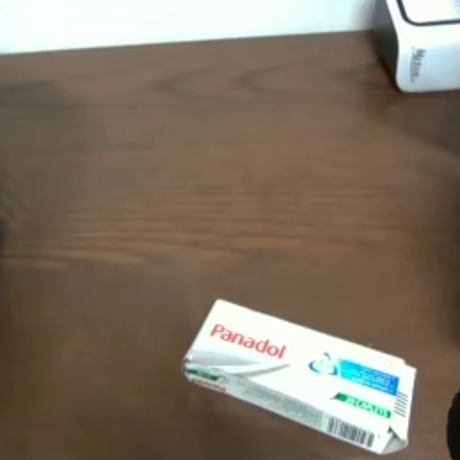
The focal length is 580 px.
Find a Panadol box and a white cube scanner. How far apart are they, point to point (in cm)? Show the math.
Panadol box: pixel (336, 386), depth ≈ 32.7 cm
White cube scanner: pixel (427, 23), depth ≈ 54.1 cm
Difference across the image ≈ 30.6 cm
Depth difference = 54.1 − 32.7 = 21.4 cm
Distance = √(difference across the image² + depth difference²) = √(30.6² + 21.4²) = 37.3 cm
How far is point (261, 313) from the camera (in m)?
0.368
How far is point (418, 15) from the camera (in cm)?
54.8
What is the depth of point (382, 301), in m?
0.397
